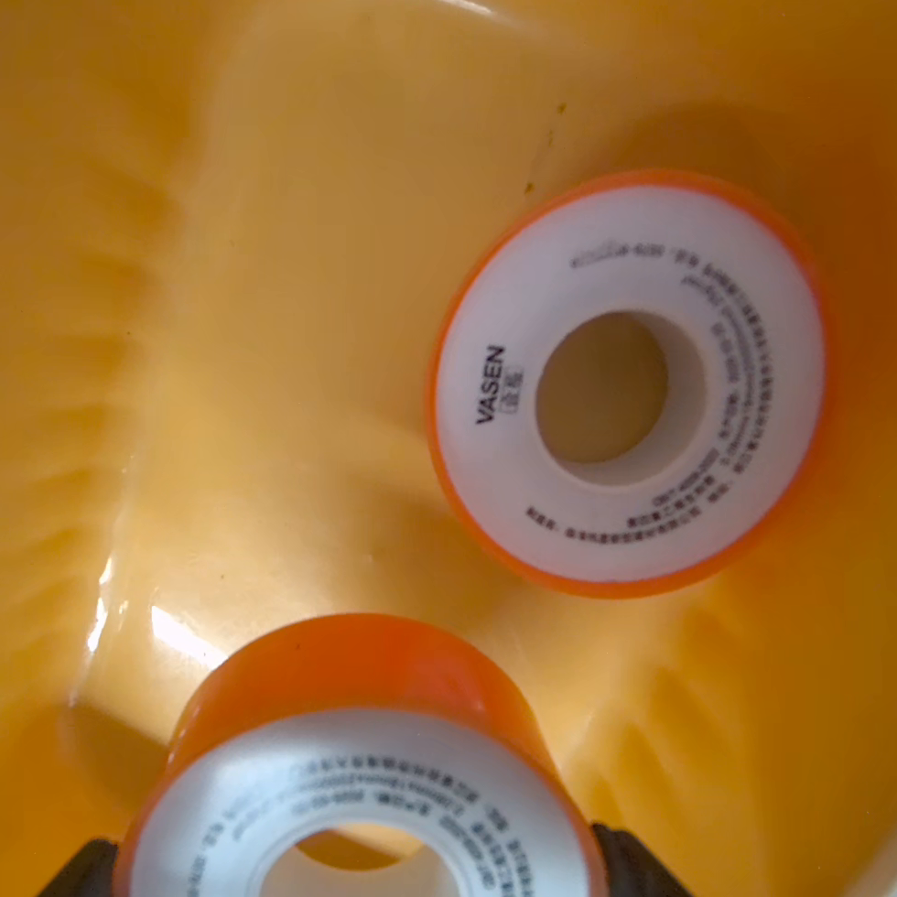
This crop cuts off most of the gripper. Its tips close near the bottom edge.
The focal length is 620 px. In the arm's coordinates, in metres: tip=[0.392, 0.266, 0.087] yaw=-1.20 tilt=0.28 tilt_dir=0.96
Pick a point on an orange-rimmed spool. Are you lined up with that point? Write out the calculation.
Orange-rimmed spool: pixel (353, 720)
Spot straight below the gripper: (404, 665)
Gap right in the picture ≈ -0.001 m
Gap up in the picture ≈ 0.025 m (measured parallel to the ground, though from here the point appears below the landing spot)
Picture right, in the arm's axes = (cos(yaw), sin(yaw)) = (cos(-1.20), sin(-1.20)) = (0.362, -0.932)
Picture up, in the arm's axes = (-sin(yaw), cos(yaw)) = (0.932, 0.362)
Move = gap right · picture right + gap up · picture up = -0.001 · (0.362, -0.932) + 0.025 · (0.932, 0.362) = (0.023, 0.010) m
Target = tip + move = (0.392, 0.266) + (0.023, 0.010) = (0.415, 0.276) m
Length of the move = √(0.023² + 0.010²) = 0.025 m
Lined up (within 0.02 m)? 0.025 ≥ 0.02, so no
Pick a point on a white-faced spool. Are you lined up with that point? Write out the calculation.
White-faced spool: pixel (659, 252)
Spot straight below the gripper: (404, 665)
Gap right in the picture ≈ 0.047 m
Gap up in the picture ≈ 0.090 m
Picture right, in the arm's axes = (cos(yaw), sin(yaw)) = (cos(-1.20), sin(-1.20)) = (0.362, -0.932)
Picture up, in the arm's axes = (-sin(yaw), cos(yaw)) = (0.932, 0.362)
Move = gap right · picture right + gap up · picture up = 0.047 · (0.362, -0.932) + 0.090 · (0.932, 0.362) = (0.101, -0.011) m
Target = tip + move = (0.392, 0.266) + (0.101, -0.011) = (0.493, 0.255) m
Length of the move = √(0.101² + (-0.011)²) = 0.102 m
Lined up (within 0.02 m)? 0.102 ≥ 0.02, so no
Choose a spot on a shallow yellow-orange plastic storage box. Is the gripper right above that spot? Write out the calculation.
Shallow yellow-orange plastic storage box: pixel (201, 190)
Spot straight below the gripper: (404, 665)
Gap right in the picture ≈ -0.047 m
Gap up in the picture ≈ 0.106 m
Picture right, in the arm's axes = (cos(yaw), sin(yaw)) = (cos(-1.20), sin(-1.20)) = (0.362, -0.932)
Picture up, in the arm's axes = (-sin(yaw), cos(yaw)) = (0.932, 0.362)
Move = gap right · picture right + gap up · picture up = -0.047 · (0.362, -0.932) + 0.106 · (0.932, 0.362) = (0.082, 0.082) m
Target = tip + move = (0.392, 0.266) + (0.082, 0.082) = (0.474, 0.348) m
Length of the move = √(0.082² + 0.082²) = 0.116 m
Lined up (within 0.02 m)? 0.116 ≥ 0.02, so no
